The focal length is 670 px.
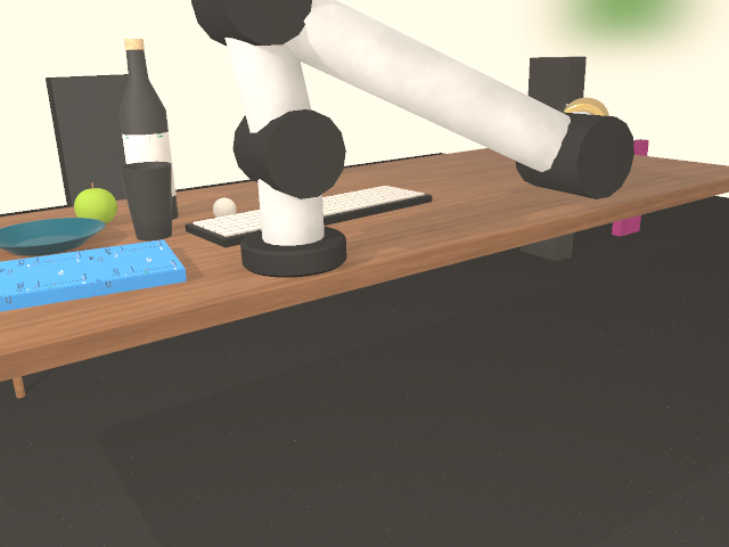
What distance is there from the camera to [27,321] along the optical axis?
0.738 meters

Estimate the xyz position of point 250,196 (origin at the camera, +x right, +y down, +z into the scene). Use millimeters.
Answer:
(-230, -155, 1351)

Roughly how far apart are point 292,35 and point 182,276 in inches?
12.72

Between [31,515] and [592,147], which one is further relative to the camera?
[31,515]

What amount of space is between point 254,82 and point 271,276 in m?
0.239

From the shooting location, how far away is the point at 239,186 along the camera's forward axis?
1.458 m

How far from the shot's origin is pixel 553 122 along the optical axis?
0.880 meters

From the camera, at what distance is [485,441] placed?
6.289 feet

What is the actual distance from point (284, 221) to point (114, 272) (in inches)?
8.69

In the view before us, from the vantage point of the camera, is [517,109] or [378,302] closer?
[517,109]

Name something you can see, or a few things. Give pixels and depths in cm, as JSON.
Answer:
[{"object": "plate", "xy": [48, 235], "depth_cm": 107.8}, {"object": "keyboard", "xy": [334, 213], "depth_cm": 112.6}, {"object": "cup", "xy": [149, 198], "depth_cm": 102.2}]

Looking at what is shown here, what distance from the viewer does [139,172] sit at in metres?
1.003

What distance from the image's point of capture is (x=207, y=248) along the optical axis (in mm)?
996

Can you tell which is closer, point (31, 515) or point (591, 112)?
point (591, 112)

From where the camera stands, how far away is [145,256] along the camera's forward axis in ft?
2.962

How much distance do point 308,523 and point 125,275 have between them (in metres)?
0.990

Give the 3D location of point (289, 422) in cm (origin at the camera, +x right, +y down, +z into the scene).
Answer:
(-22.7, 45.3, 204.6)

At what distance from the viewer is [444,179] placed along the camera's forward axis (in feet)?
4.819
